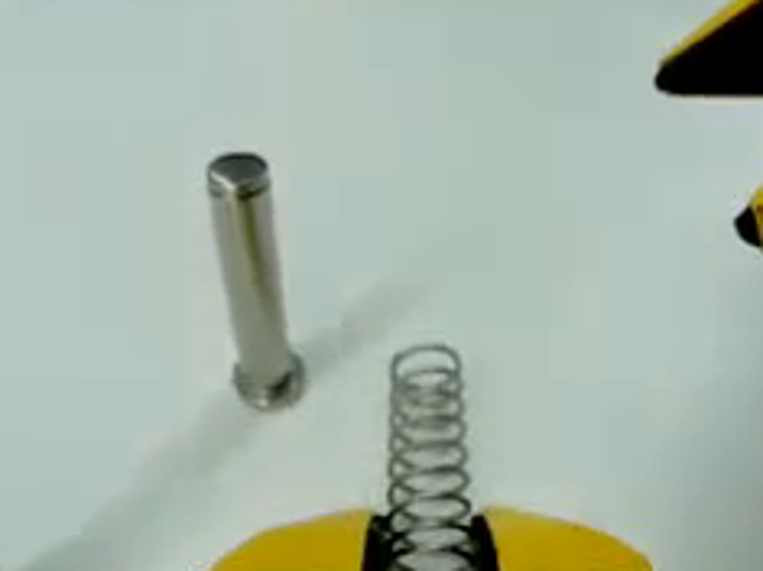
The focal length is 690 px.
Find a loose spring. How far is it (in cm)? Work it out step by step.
Pixel: (426, 439)
Endpoints: (387, 462), (469, 462)
Size in the image = 469 - 387 = 82 px
Real size ~ 1.6 cm
Depth = focal length * real size / size in the image = 690 * 1.6 / 82 = 13.5 cm
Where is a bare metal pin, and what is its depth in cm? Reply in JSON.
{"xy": [241, 277], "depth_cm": 12.9}
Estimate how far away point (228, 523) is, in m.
0.121
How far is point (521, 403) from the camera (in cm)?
15.0
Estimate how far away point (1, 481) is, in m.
0.121
